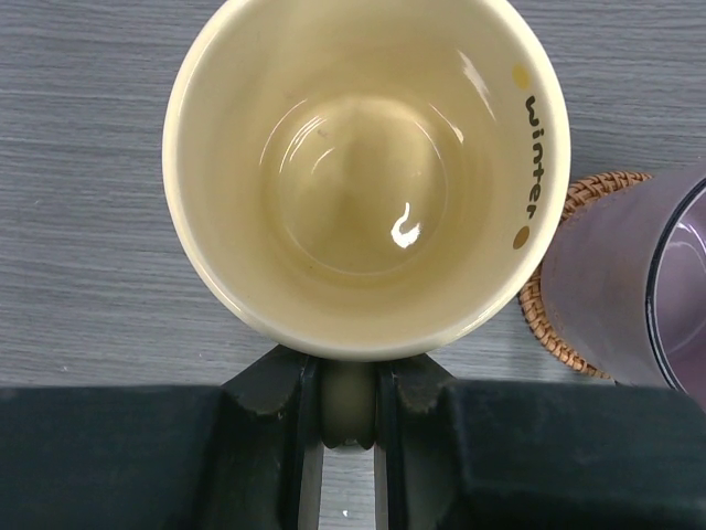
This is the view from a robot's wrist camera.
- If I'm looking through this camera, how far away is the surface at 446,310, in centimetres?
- 9.7 cm
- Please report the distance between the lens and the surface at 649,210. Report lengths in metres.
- 0.127 m
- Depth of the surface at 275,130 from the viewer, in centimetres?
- 12.6 cm
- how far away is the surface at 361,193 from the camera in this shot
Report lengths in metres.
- 0.139 m
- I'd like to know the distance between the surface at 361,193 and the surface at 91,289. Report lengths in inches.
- 6.3 in
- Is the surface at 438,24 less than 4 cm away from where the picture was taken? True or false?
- false
